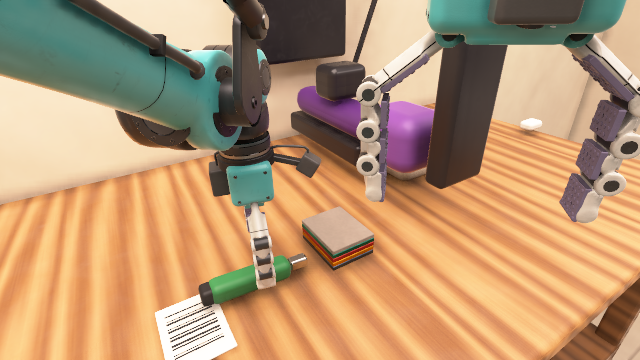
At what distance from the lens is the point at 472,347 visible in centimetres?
41.1

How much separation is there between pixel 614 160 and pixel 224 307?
0.45m

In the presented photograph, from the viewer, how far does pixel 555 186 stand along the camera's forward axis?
0.74m

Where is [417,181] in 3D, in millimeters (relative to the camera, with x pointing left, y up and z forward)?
(-222, -3, 778)

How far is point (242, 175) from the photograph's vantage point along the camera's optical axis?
39.0 centimetres

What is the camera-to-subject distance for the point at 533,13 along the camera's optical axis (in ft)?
0.46

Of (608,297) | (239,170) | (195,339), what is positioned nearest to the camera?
(239,170)

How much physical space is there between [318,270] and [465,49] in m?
0.38

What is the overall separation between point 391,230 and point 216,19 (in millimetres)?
636

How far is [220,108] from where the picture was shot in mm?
269

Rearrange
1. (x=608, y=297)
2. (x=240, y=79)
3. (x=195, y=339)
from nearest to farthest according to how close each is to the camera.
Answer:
(x=240, y=79) → (x=195, y=339) → (x=608, y=297)

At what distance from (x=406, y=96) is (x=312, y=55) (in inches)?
19.10

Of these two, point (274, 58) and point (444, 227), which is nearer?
point (444, 227)

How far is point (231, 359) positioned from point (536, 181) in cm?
72.1

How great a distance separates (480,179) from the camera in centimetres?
77.8

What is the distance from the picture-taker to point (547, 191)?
72.4 centimetres

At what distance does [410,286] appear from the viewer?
499mm

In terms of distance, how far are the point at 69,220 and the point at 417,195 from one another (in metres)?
0.71

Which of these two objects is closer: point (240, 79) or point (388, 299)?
point (240, 79)

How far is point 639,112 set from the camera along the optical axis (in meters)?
0.18

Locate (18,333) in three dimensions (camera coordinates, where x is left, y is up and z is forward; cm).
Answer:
(39.4, -20.1, 44.6)

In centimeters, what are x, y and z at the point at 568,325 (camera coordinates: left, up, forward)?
(-31.8, -18.6, 43.6)

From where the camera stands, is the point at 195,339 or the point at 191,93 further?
the point at 195,339
